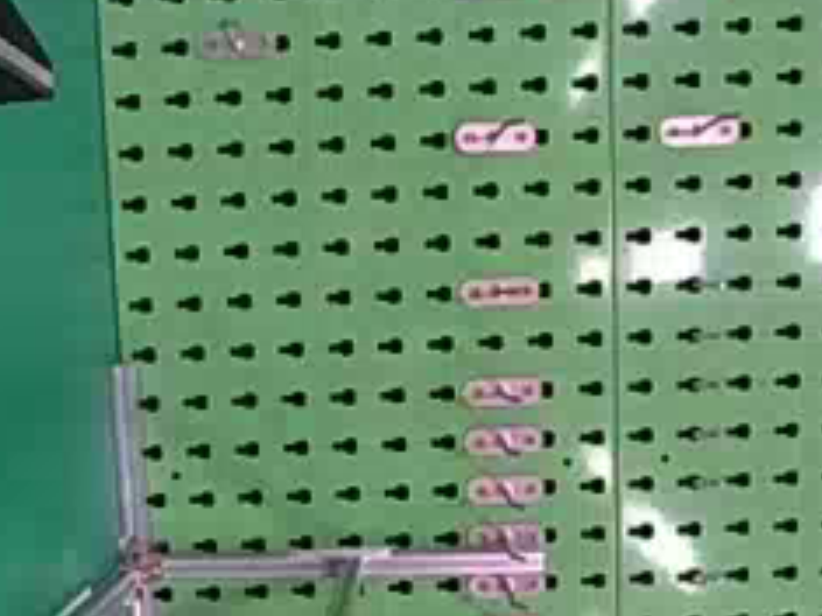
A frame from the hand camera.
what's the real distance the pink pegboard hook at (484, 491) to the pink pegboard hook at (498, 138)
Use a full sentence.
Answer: From the pink pegboard hook at (484, 491) to the pink pegboard hook at (498, 138) it is 351 mm.
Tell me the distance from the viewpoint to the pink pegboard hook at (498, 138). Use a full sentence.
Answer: The camera sees the pink pegboard hook at (498, 138) at a depth of 734 mm.
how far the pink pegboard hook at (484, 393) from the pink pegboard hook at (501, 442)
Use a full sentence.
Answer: The 3D distance between the pink pegboard hook at (484, 393) and the pink pegboard hook at (501, 442) comes to 53 mm.
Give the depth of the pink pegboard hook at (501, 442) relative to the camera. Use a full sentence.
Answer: Looking through the camera, the pink pegboard hook at (501, 442) is about 762 mm away.
